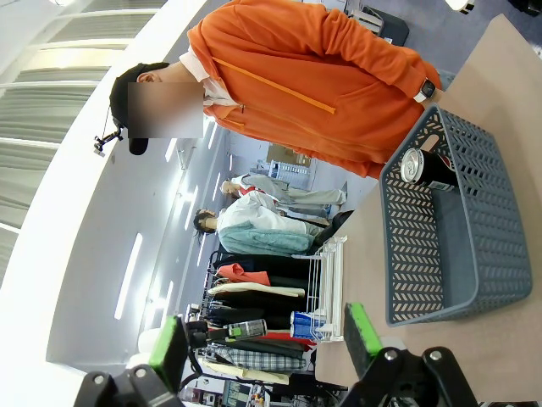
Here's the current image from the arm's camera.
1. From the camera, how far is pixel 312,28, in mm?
I'd say 589 millimeters.
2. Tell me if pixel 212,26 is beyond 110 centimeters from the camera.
No
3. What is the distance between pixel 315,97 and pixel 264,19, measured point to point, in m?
Roughly 0.219 meters in a straight line.
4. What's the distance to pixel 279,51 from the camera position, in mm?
It's about 643 millimeters away.
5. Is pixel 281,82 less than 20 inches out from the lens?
No
